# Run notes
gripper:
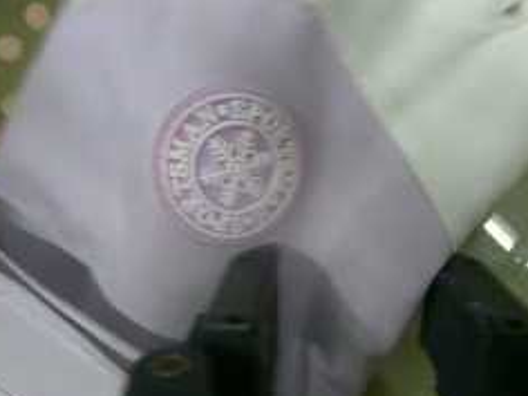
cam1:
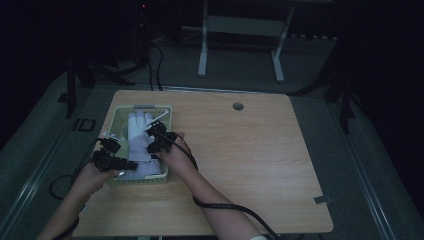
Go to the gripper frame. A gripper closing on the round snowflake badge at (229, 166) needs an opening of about 3 cm.
